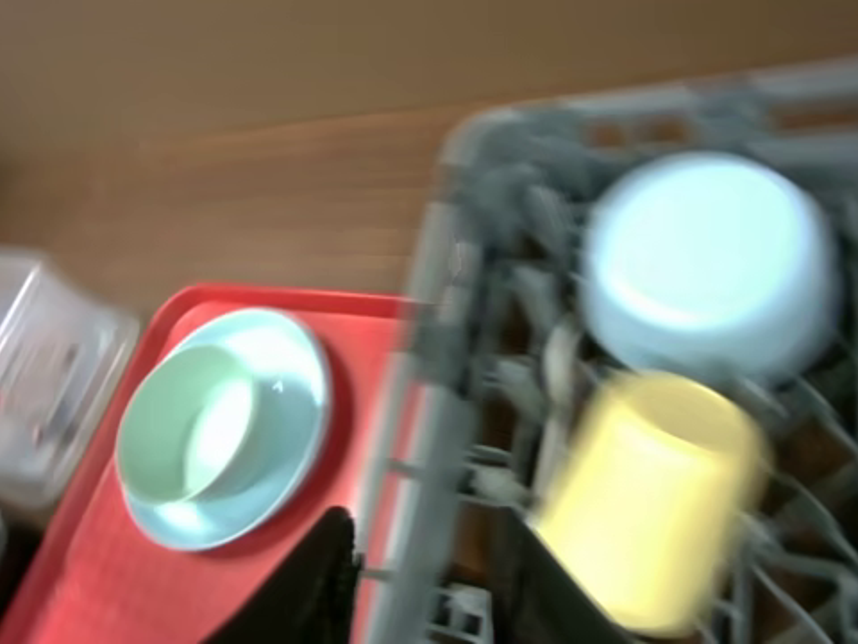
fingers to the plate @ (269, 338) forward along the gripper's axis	13.4 inches
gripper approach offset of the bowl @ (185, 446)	11.6 inches
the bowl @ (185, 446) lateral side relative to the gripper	Left
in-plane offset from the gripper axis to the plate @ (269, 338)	4.8 inches left; 5.2 inches down
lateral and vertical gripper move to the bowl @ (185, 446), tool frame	7.3 inches left; 8.0 inches down
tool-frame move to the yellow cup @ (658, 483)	3.3 inches right; 2.7 inches down; 3.6 inches forward
